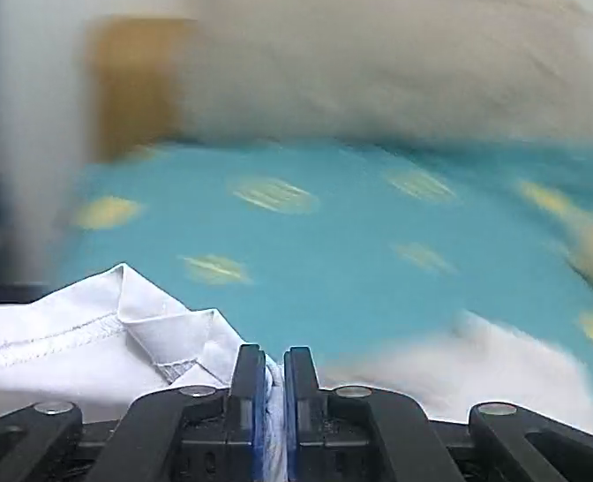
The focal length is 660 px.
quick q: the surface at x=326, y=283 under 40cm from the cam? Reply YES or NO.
NO

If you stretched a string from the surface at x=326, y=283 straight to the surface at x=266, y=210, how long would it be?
about 17.1cm

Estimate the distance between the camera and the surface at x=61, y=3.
about 99.7cm

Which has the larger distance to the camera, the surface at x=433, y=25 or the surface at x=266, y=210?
the surface at x=433, y=25

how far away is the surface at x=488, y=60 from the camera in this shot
about 92.2cm

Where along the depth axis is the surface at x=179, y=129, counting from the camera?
about 93.4cm

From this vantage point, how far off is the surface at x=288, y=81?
about 89.9cm

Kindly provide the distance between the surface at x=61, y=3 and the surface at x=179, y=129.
about 32.8cm

